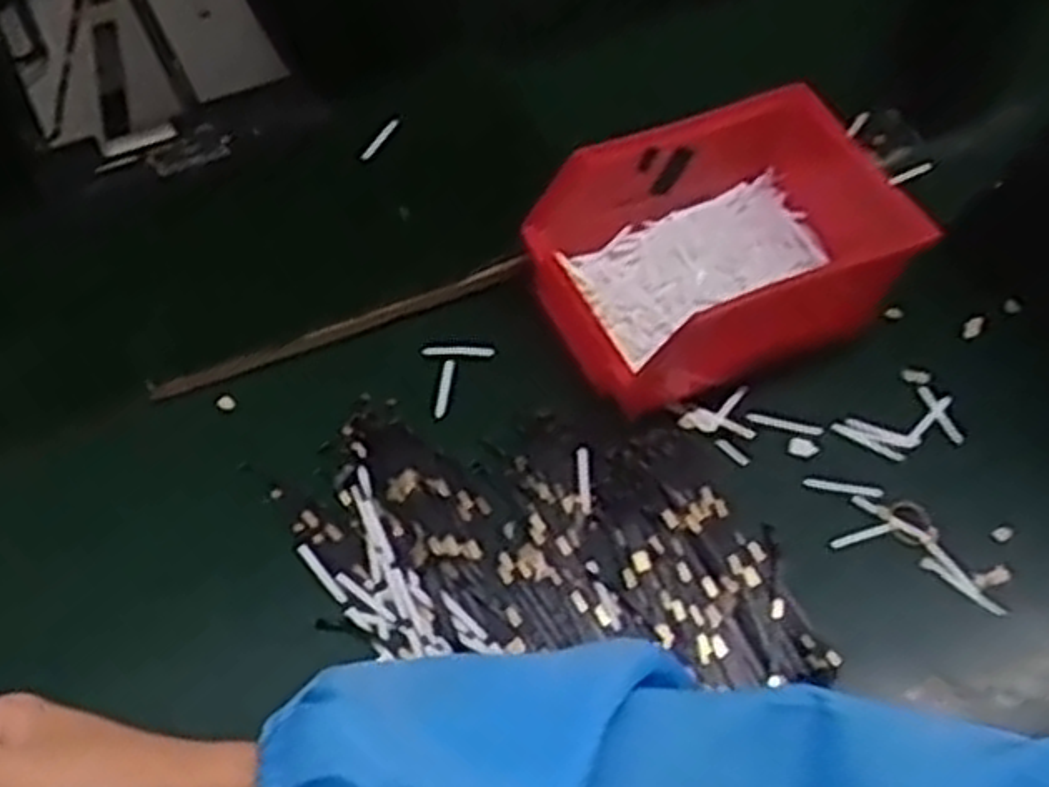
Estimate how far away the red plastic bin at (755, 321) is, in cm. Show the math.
Edge pixels: (552, 326), (910, 197)
Real size ≈ 16.7 cm
Size in pixels = √((910 - 552)² + (326 - 197)²) = 381 px
Focal length ≈ 1180 px
Depth = focal length × real size / size in pixels = 1180 × 16.7 / 381 = 51.7 cm
